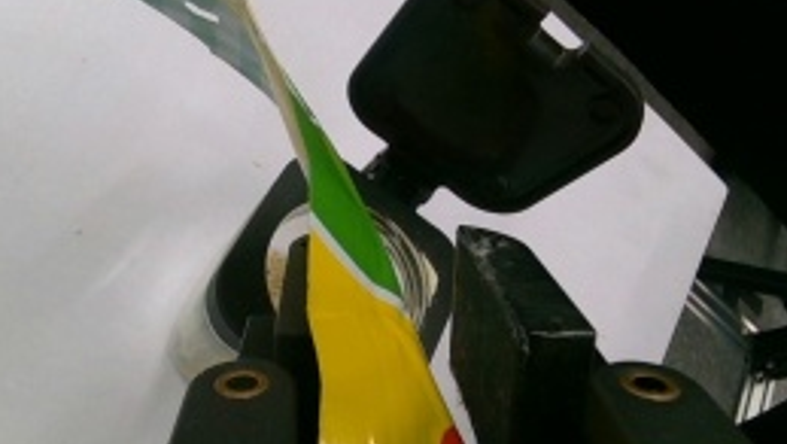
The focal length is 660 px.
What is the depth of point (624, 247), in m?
0.386
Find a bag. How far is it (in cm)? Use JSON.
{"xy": [378, 412], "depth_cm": 8.2}
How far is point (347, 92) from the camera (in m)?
0.211
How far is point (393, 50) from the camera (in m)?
0.191
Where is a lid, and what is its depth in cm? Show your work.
Pixel: (490, 83)
Opposite edges: (395, 14), (577, 175)
Size in the image = √((577 − 395)² + (175 − 14)²) = 243 px
Actual size ≈ 7.2 cm
Distance from the camera = focal length × actual size ÷ size in the image = 660 × 7.2 ÷ 243 = 19.6 cm
